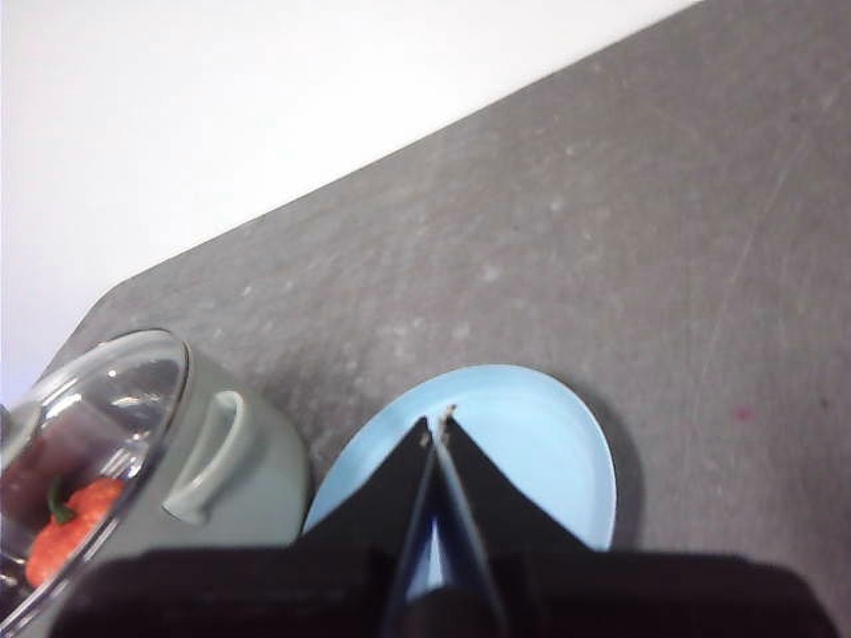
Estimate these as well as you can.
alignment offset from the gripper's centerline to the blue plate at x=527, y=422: 5.8 cm to the right / 12.5 cm down
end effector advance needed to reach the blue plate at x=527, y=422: 21.1 cm
